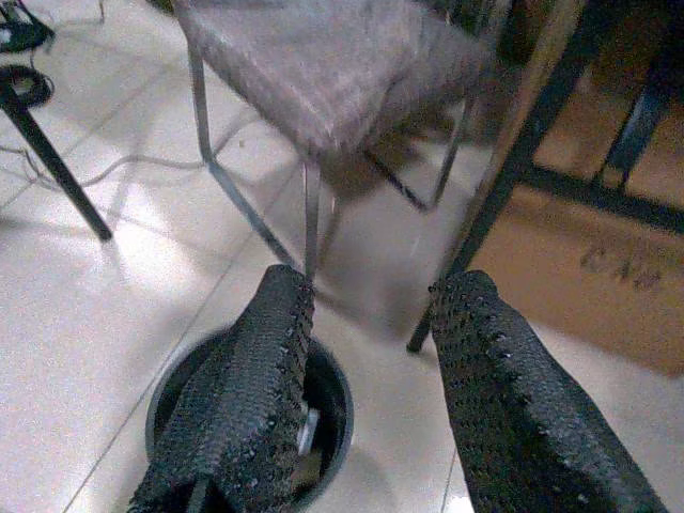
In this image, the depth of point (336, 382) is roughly 548 mm.
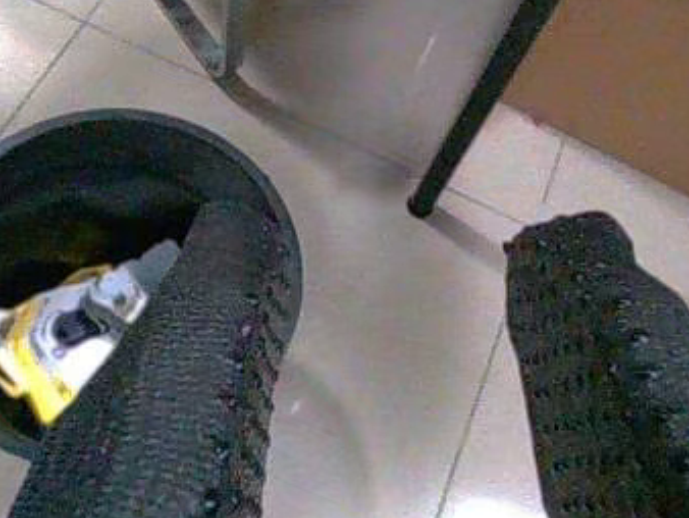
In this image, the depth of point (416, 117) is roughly 882 mm.
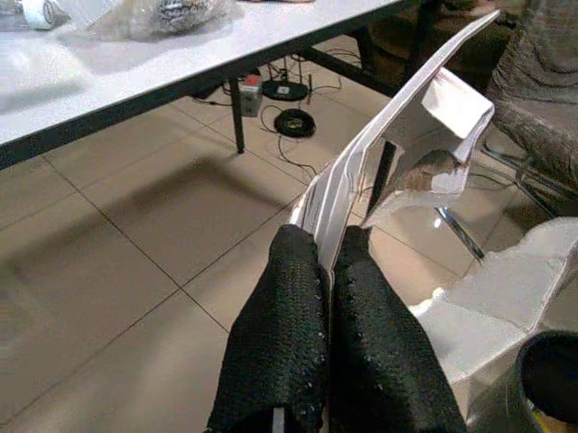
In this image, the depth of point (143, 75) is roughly 286 mm.
